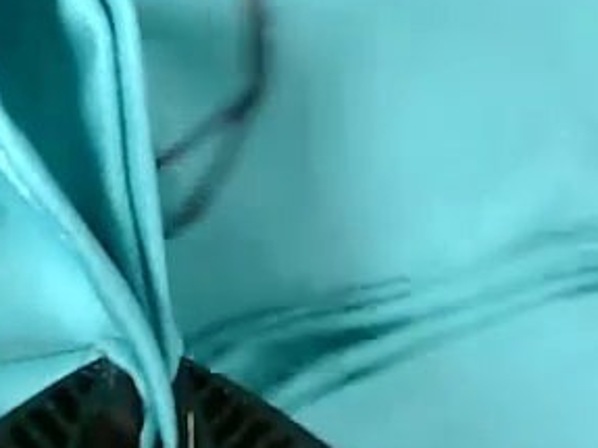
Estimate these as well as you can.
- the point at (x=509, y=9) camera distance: 18 centimetres
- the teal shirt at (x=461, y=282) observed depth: 18 centimetres
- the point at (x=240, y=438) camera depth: 11 centimetres
